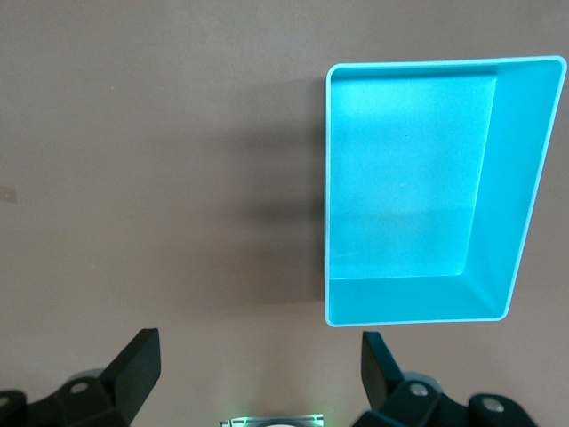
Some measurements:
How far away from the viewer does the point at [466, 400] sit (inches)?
The estimated depth of the point at [466, 400] from the camera is 24.9 in.
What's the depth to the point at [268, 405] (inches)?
Seen from the camera, the point at [268, 405] lies at a depth of 25.0 in.
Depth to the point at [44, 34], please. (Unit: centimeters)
The point at [44, 34] appears at a camera distance of 41.8 cm.
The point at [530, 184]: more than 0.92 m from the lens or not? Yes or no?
No
